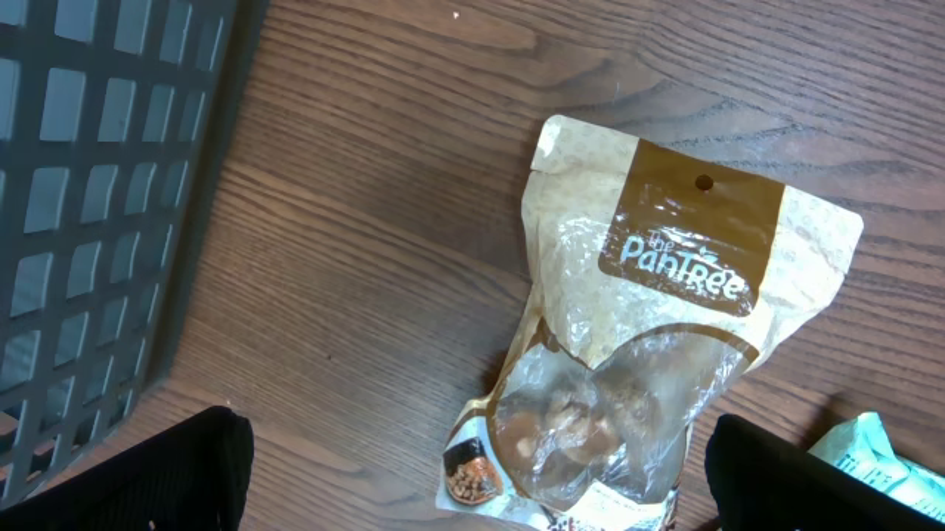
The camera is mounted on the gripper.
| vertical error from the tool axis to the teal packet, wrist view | 4 inches down |
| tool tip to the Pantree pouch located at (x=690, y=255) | 6 inches |
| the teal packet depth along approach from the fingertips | 4 inches |
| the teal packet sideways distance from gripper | 7 inches to the right |
